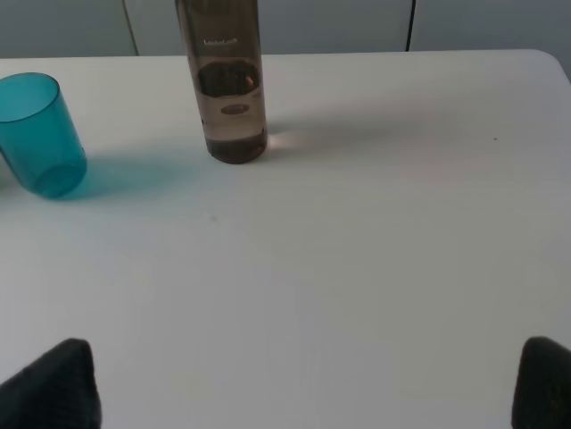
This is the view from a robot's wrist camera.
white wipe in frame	No
